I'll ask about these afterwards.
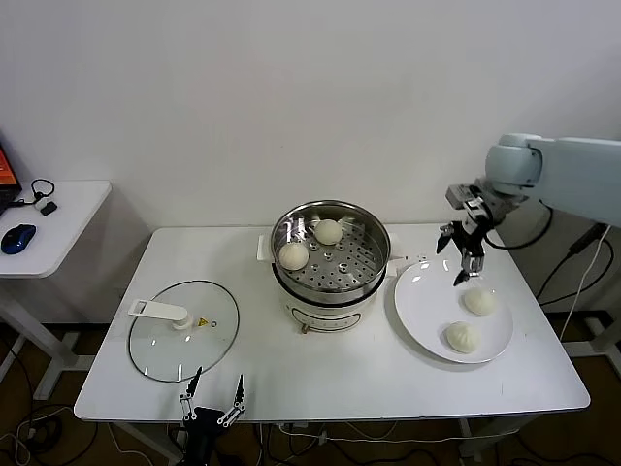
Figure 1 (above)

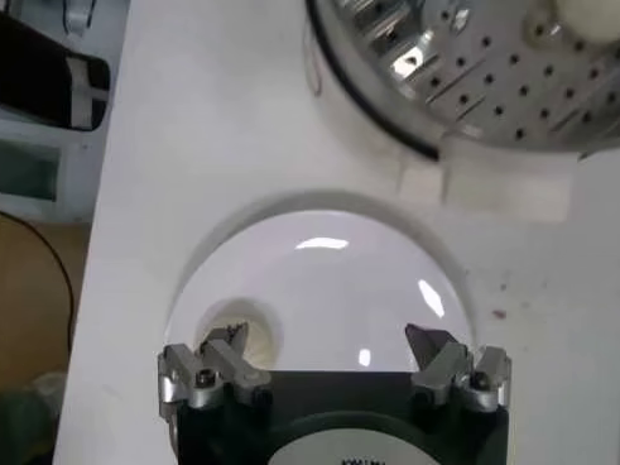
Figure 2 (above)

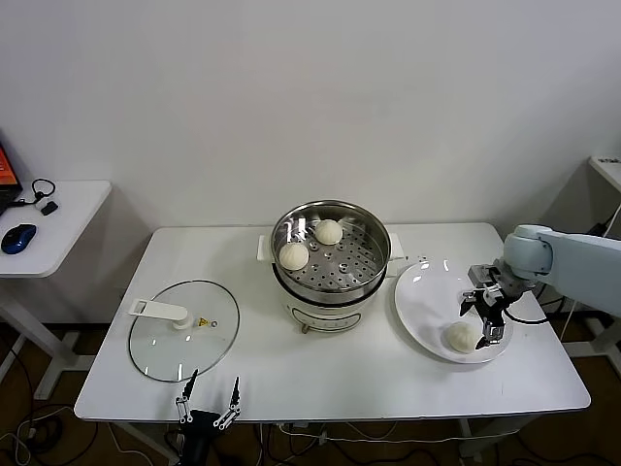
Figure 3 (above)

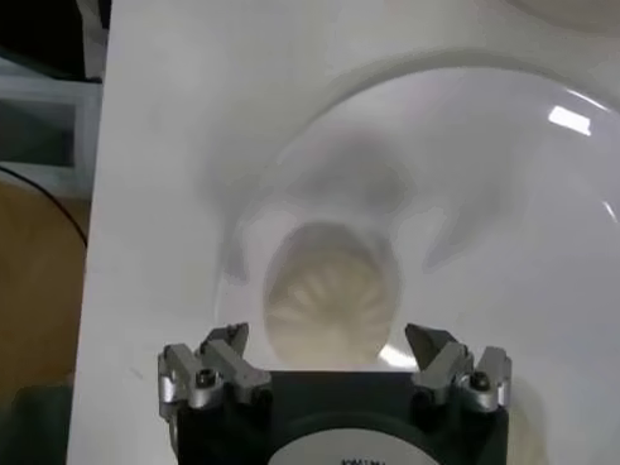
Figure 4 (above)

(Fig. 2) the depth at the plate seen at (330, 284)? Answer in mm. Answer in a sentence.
Looking through the camera, the plate seen at (330, 284) is about 431mm away.
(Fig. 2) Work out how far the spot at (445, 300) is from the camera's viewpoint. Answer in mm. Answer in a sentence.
The spot at (445, 300) appears at a camera distance of 423mm.
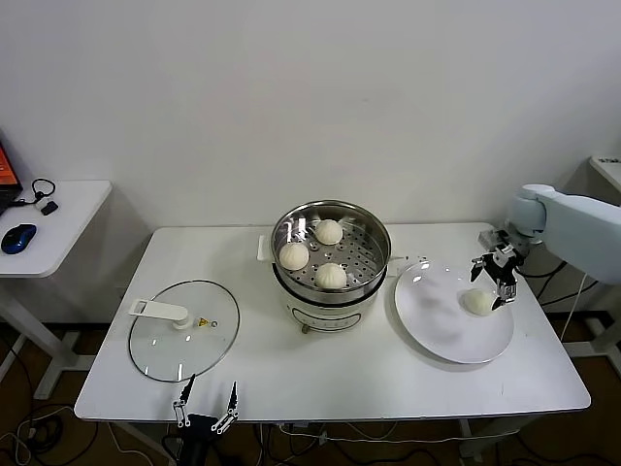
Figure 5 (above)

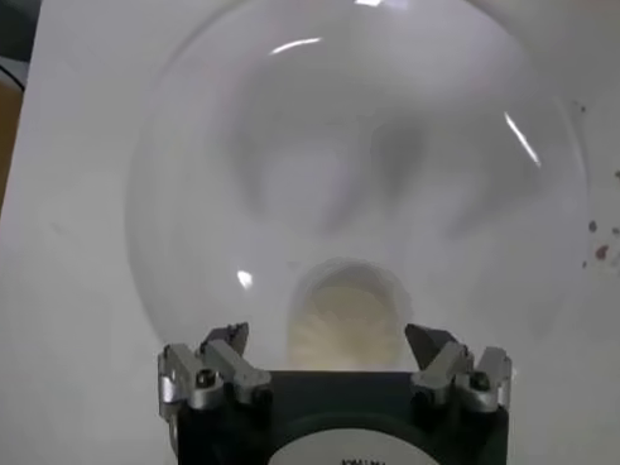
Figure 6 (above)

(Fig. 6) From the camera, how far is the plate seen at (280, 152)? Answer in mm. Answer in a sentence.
The camera is separated from the plate seen at (280, 152) by 298mm.
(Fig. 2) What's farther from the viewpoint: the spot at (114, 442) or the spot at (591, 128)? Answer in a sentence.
Between the spot at (591, 128) and the spot at (114, 442), the one that lies farther from the camera is the spot at (114, 442).
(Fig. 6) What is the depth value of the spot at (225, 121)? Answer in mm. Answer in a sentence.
The spot at (225, 121) sits 291mm from the camera.
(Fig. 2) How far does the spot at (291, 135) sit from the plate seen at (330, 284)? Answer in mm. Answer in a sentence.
A straight line from the plate seen at (330, 284) to the spot at (291, 135) would be 163mm long.
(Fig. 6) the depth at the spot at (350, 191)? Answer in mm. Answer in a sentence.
The picture puts the spot at (350, 191) at a depth of 301mm.
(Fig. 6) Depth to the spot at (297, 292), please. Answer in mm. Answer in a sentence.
The spot at (297, 292) lies at roughly 308mm from the camera.
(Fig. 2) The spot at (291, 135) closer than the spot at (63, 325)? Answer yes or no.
yes
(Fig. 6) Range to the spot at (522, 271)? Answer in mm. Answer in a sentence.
As far as I can tell, the spot at (522, 271) is 300mm from the camera.
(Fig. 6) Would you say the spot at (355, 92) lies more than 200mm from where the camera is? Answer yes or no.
yes
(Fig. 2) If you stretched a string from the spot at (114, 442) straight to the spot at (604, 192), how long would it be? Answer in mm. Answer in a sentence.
The segment joining the spot at (114, 442) and the spot at (604, 192) has a length of 590mm.
